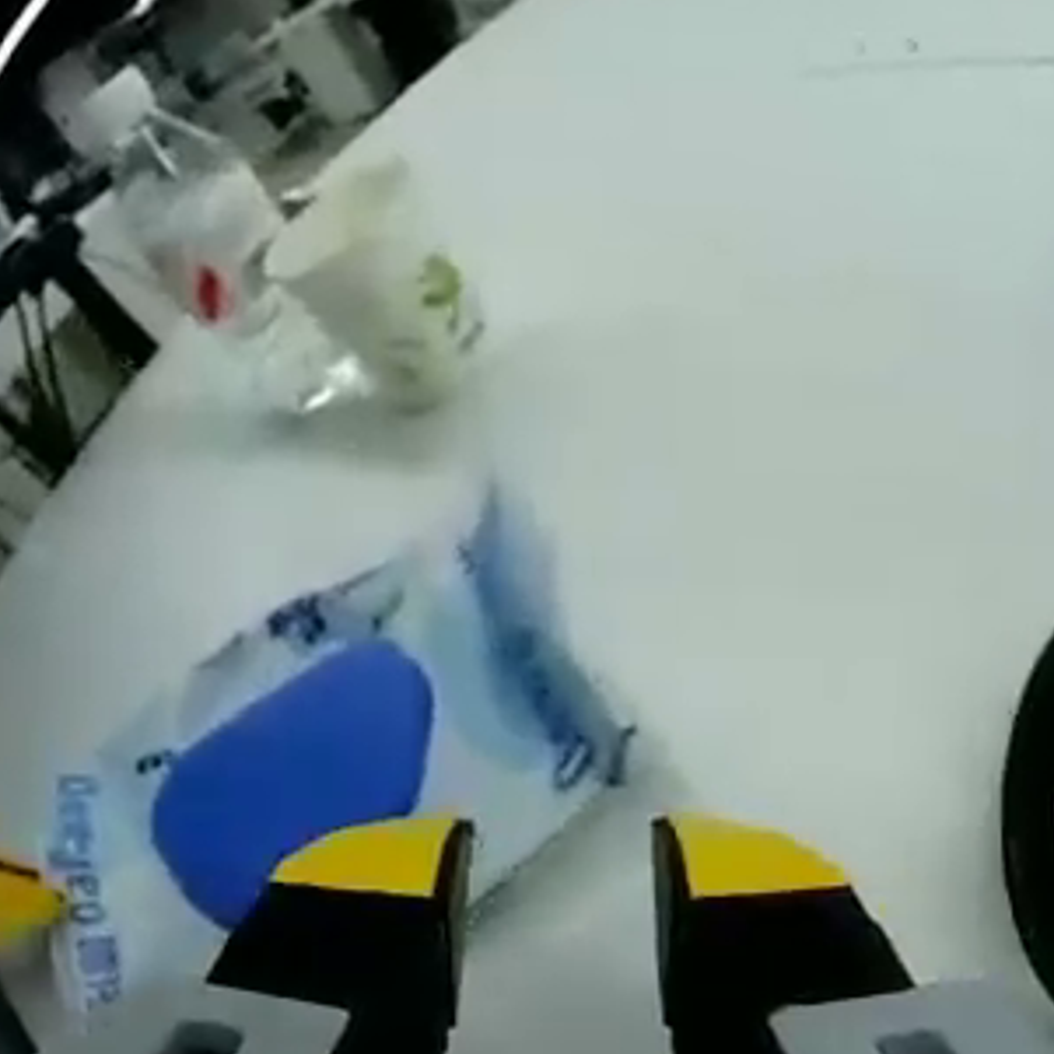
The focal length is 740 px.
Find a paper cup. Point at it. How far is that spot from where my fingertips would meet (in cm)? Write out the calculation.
Where the fingertips would meet: at (600, 769), depth ≈ 12.8 cm
Paper cup: at (355, 257), depth ≈ 23.6 cm
Forward = object depth - fingertip depth = 23.6 - 12.8 = 10.8 cm
Right of the fingertips ≈ -7.3 cm
Down from the fingertips ≈ -12.6 cm
Distance = sqrt(forward^2 + right^2 + down^2) = sqrt(10.8^2 + (-7.3)^2 + (-12.6)^2) = 18.1 cm
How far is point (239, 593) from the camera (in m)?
0.27
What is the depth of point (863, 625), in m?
0.16
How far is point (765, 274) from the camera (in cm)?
25.9
